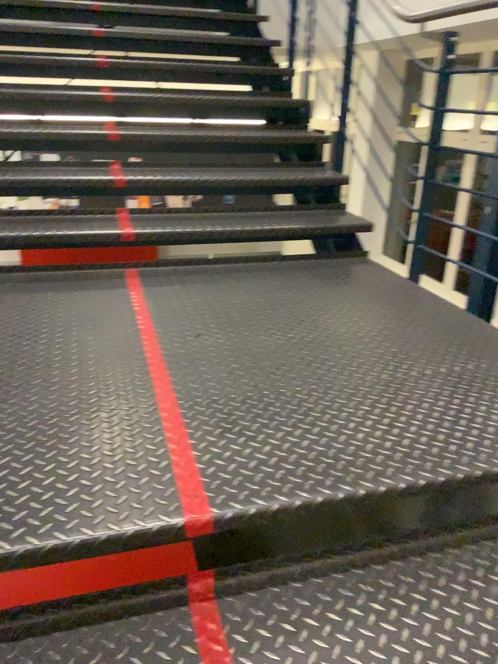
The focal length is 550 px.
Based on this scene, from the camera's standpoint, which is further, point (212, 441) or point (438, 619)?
point (212, 441)

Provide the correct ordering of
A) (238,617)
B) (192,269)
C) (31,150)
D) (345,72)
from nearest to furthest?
(238,617) < (192,269) < (31,150) < (345,72)

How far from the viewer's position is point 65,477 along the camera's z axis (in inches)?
41.6

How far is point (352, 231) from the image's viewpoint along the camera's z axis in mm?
2641

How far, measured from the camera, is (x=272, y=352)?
63.2 inches

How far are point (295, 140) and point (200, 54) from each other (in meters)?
0.92

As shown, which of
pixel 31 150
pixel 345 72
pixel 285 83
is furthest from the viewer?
pixel 285 83

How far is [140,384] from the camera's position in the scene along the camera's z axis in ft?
4.60

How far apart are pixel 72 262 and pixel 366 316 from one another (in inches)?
48.1

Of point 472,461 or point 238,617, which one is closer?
point 238,617

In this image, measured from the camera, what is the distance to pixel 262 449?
1165 mm

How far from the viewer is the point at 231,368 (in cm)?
150

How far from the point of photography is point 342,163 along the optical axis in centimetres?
295

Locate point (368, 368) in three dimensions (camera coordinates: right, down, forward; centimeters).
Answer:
(34, 12, 153)

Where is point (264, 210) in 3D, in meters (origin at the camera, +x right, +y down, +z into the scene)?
(0.08, -0.56, 2.67)

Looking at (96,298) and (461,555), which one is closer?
(461,555)

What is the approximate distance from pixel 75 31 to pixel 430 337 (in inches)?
113

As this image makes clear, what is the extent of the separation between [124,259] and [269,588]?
160cm

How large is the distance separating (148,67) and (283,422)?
9.17 ft

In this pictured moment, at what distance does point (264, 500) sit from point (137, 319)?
37.0 inches

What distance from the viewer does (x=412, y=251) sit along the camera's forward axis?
2398 millimetres

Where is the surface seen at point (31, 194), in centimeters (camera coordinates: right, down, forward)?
(-100, -60, 253)

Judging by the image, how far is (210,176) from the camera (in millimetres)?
2809
